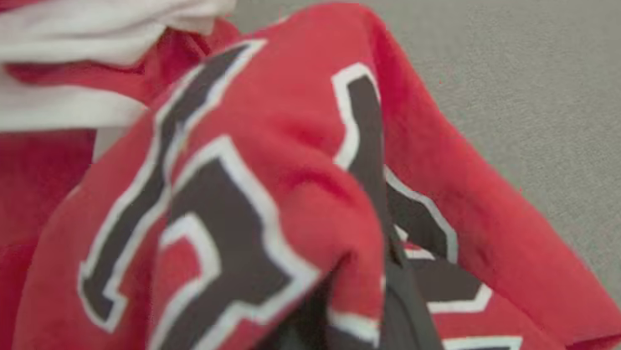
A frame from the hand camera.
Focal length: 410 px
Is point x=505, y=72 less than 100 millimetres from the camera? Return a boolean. False
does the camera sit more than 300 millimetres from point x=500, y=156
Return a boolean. False
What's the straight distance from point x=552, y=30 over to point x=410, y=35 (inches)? Measured point to point, point x=552, y=30 and point x=410, y=35 are 5.5 inches apart.
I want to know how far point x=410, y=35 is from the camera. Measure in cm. From where the picture was taken, point x=410, y=35 is about 25.0 centimetres away.
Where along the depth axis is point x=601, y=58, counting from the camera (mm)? From the viewpoint of this photo, point x=601, y=58 is 298 millimetres away.
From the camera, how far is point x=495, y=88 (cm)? Relative to the camera, point x=495, y=88 sits at a depth of 24.6 centimetres.
